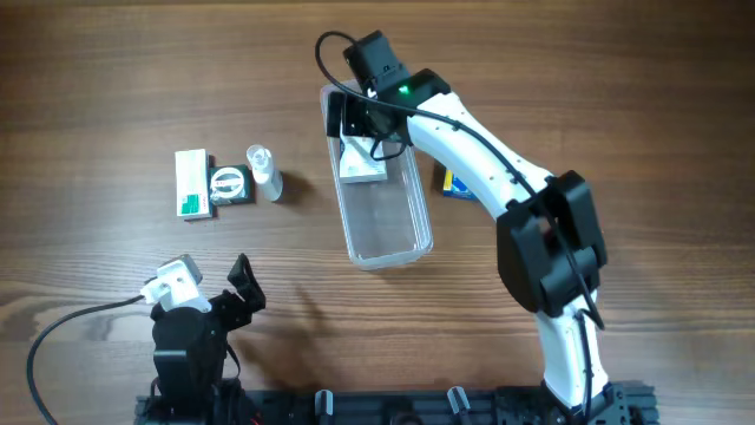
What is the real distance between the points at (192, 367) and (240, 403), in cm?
13.5
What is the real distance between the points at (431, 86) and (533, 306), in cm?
27.1
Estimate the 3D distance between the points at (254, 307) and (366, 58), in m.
0.366
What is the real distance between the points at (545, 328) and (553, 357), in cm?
5.5
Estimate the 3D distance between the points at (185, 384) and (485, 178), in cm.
39.7
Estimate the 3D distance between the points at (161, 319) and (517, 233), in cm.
39.8
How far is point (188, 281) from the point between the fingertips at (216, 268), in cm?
4.7
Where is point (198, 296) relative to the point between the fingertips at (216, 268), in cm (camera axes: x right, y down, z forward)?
-0.1, 3.0, -7.7
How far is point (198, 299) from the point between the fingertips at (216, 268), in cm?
8.6
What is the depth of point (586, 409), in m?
0.669
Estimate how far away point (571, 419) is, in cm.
67.6
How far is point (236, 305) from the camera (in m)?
0.708
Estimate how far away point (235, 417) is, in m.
0.698
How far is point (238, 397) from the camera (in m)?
0.700
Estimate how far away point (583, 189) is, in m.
0.501
